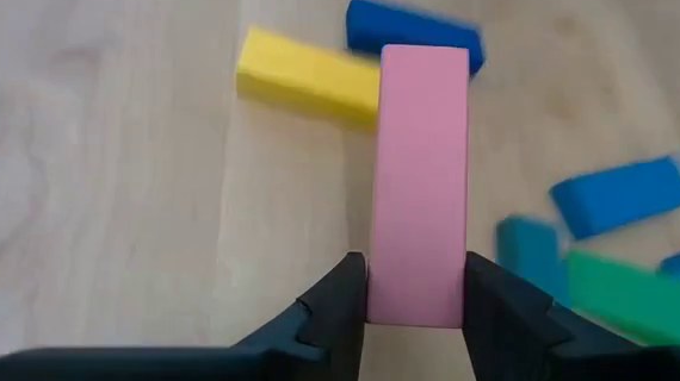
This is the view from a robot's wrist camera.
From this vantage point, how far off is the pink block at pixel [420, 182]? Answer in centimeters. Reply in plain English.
The pink block at pixel [420, 182] sits 9.9 cm from the camera.
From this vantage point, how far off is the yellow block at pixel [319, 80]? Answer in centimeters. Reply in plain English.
The yellow block at pixel [319, 80] sits 15.7 cm from the camera.
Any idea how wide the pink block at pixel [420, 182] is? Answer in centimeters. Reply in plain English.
The pink block at pixel [420, 182] measures 2.3 cm across.
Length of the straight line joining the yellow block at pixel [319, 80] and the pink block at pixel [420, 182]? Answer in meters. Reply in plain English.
The Euclidean distance from the yellow block at pixel [319, 80] to the pink block at pixel [420, 182] measures 0.081 m.
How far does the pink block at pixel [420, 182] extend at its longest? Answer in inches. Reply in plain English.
End to end, the pink block at pixel [420, 182] spans about 2.9 in.
